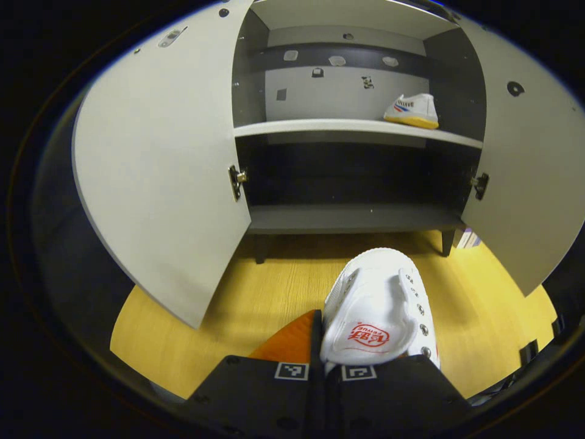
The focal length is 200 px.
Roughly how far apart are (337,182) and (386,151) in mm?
192

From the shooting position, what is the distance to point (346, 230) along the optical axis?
1.104ft

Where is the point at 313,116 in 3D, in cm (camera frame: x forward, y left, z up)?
(47.3, -4.7, 32.5)

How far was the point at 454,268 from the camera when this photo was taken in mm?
334

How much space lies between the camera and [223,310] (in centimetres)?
33.9

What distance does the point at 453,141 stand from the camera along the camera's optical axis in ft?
0.714

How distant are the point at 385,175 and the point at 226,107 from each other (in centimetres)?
48.3

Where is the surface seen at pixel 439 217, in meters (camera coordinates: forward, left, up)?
(0.319, -0.301, 0.006)

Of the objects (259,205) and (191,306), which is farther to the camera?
(259,205)

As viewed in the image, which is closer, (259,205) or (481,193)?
(481,193)

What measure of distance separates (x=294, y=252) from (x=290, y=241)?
0.162 ft

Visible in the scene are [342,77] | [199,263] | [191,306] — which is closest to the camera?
[191,306]

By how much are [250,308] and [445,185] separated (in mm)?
543

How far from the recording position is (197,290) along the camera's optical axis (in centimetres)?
19.6

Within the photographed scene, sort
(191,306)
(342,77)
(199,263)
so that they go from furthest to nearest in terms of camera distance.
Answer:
(342,77), (199,263), (191,306)

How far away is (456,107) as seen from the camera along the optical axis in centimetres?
25.4

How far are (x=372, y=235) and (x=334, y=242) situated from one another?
10.6cm

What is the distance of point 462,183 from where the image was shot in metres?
0.288

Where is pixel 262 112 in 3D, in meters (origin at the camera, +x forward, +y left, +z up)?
(0.450, 0.094, 0.324)

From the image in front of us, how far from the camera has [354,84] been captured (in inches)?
15.40

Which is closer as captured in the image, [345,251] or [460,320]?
[460,320]

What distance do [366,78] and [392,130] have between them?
0.321 metres

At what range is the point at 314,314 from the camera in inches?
5.12
